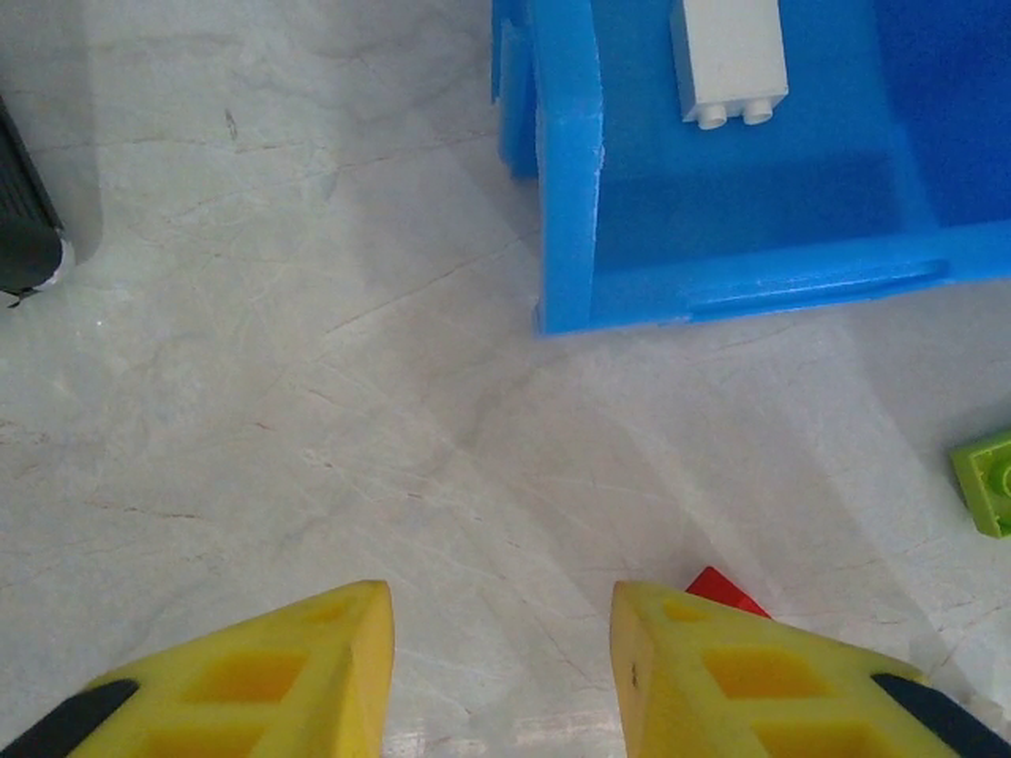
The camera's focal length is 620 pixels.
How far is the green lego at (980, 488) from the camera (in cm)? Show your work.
Actual size ~ 3.3 cm
Edge pixels: (980, 441), (980, 531)
Size in pixels = 531 - 441 = 90 px
Depth = focal length * actual size / size in pixels = 620 * 3.3 / 90 = 22.7 cm
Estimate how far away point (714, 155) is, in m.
0.220
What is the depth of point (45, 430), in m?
0.218
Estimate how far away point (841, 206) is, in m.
0.219
